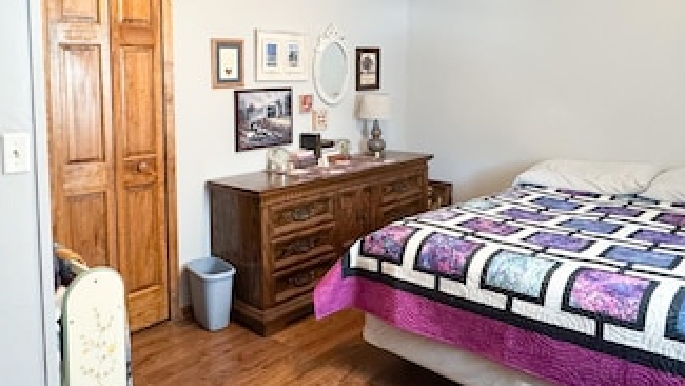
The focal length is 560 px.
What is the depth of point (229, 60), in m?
3.387
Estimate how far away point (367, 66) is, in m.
4.363
